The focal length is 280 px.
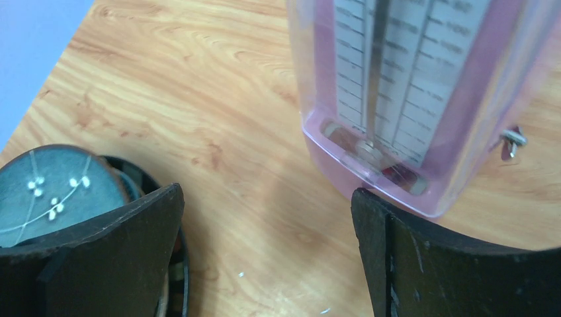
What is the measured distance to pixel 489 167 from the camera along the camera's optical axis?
17.3 centimetres

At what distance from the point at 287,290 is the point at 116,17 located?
0.37 meters

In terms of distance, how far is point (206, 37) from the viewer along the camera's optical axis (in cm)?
28.3

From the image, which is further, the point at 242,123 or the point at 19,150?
the point at 19,150

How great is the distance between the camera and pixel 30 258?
0.192 feet

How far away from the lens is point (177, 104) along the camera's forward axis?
27.3 cm

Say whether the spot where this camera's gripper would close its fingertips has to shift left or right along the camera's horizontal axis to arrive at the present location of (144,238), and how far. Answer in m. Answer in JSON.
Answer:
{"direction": "left", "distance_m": 0.044}

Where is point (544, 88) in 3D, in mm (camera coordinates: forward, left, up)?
(174, -165, 42)

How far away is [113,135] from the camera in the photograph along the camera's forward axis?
292 mm

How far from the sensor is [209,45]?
27.9cm

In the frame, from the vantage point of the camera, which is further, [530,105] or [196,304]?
[196,304]

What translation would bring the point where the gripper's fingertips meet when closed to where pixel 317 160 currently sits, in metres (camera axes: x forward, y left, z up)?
(0.062, -0.035, 0.016)

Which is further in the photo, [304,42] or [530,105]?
[304,42]

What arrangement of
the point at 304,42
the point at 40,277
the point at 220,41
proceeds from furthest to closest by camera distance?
the point at 220,41 → the point at 304,42 → the point at 40,277

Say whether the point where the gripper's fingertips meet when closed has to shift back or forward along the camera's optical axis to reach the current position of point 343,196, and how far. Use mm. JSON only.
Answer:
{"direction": "forward", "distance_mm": 49}

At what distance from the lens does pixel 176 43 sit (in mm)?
296

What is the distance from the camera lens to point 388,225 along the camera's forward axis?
0.10 metres

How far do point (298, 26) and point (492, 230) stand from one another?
208 mm

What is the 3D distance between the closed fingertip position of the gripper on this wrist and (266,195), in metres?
0.07

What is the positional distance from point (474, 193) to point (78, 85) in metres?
0.41

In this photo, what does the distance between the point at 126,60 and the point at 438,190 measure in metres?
0.33

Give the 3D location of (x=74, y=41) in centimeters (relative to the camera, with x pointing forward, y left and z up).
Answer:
(36.3, 26.2, 14.9)

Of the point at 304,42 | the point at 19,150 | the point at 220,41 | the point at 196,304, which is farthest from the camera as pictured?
the point at 19,150

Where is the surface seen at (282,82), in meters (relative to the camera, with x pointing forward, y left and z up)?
(0.239, -0.004, 0.063)

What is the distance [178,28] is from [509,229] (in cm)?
32.9

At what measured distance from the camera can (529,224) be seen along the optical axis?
0.523 ft

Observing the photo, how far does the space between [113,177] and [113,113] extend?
0.14 meters
